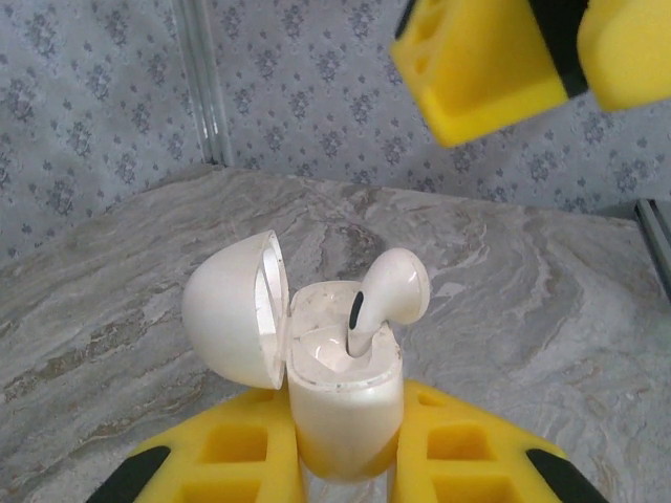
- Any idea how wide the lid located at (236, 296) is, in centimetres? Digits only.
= 1.9
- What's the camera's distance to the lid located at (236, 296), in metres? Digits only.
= 0.065
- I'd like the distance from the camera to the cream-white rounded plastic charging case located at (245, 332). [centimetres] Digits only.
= 6.2
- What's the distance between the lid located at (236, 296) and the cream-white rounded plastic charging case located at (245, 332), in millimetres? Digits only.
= 6
